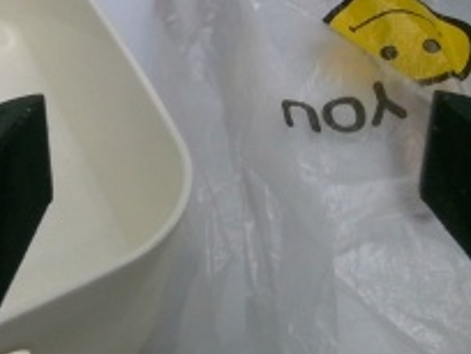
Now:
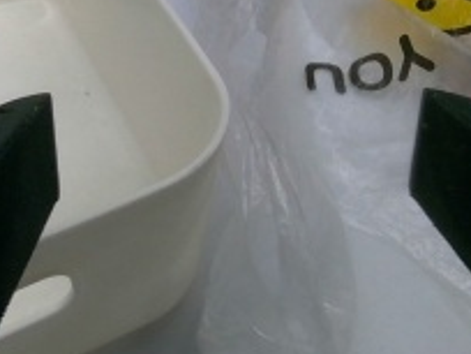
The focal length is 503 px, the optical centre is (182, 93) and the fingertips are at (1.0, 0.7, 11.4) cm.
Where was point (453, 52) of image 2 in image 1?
[421, 101]
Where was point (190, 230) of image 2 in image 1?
[155, 294]
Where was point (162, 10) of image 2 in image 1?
[120, 51]
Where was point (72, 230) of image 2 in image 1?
[36, 310]
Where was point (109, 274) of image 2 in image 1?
[71, 343]
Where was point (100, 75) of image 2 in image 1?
[63, 110]
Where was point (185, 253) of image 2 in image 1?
[147, 312]
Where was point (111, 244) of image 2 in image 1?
[75, 318]
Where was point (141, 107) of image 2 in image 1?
[106, 150]
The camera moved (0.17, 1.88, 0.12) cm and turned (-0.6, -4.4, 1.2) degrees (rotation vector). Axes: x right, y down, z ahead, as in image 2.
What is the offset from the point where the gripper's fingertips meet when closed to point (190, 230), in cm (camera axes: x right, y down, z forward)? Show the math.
In image 1: (155, 294)
Lens distortion: small
Corrected for the turn = (155, 294) rotated by (0.6, 4.4, -1.2) degrees = (198, 288)
Parallax in y = 288 - 230 = 58 px
Pixels from centre = 288 - 93 = 195 px
Depth = (focal length × move down - pixels from centre × move ahead) / parallax = (503 × 1.88 - 195 × 0.12) / 58 = (945.64 - 23.4) / 58 = 922.24 / 58 = 15.9 cm
Right of the camera = (x - centre x) × depth / focal length = (190 - 182) × 15.9 / 503 = 0.3 cm
Down from the camera = (y - centre y) × depth / focal length = (230 - 93) × 15.9 / 503 = 4.3 cm
Offset = (right, down, depth) - fingertips = (0.3, 4.3, 15.9) - (1.0, 0.7, 11.4) = (-0.7, 3.6, 4.5) cm
Between the fingers? no
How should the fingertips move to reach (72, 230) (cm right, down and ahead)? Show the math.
In image 1: (36, 310)
Lens distortion: small
Corrected for the turn = (36, 310) rotated by (0.6, 4.4, -1.2) degrees = (82, 302)
Parallax in y = 302 - 230 = 72 px
Pixels from centre = 302 - 93 = 209 px
Depth = (focal length × move down - pixels from centre × move ahead) / parallax = (503 × 1.88 - 209 × 0.12) / 72 = (945.64 - 25.08) / 72 = 920.56 / 72 = 12.8 cm
Right of the camera = (x - centre x) × depth / focal length = (72 - 182) × 12.8 / 503 = -2.8 cm
Down from the camera = (y - centre y) × depth / focal length = (230 - 93) × 12.8 / 503 = 3.5 cm
Offset = (right, down, depth) - fingertips = (-2.8, 3.5, 12.8) - (1.0, 0.7, 11.4) = (-3.8, 2.8, 1.4) cm
Between the fingers? no
